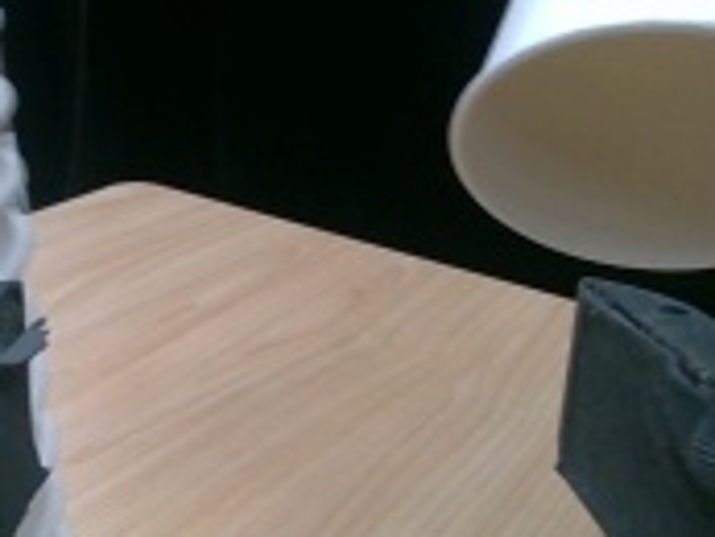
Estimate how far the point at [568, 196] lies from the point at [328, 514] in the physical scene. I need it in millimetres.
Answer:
~154 millimetres
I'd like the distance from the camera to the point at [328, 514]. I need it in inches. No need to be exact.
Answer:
~13 inches
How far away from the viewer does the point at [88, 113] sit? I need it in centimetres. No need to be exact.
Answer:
~142 centimetres
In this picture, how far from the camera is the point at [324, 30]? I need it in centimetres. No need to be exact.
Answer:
~126 centimetres
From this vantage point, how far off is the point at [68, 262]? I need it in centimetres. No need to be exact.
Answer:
~52 centimetres
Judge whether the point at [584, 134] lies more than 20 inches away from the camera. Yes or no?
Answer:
no
